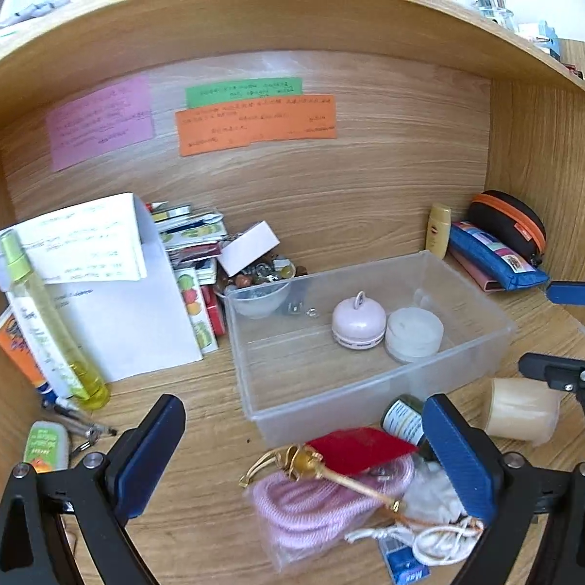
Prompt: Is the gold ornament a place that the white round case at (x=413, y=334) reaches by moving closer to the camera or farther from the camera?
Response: Closer.

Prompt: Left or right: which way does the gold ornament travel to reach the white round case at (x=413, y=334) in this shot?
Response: Right.

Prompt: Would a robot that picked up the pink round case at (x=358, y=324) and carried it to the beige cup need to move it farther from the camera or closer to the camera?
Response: Closer.

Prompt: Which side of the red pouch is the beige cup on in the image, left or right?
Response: Right.

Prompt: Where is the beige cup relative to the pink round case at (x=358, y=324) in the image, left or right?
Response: Right.

